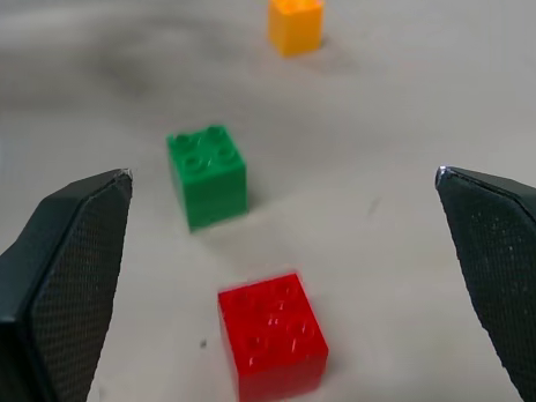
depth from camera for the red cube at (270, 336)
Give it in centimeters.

14.2cm

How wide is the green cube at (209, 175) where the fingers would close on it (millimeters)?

30mm

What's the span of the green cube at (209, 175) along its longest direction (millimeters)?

43mm

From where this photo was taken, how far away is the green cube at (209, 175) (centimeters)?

19.7cm

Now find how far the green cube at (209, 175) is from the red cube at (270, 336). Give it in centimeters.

7.4cm

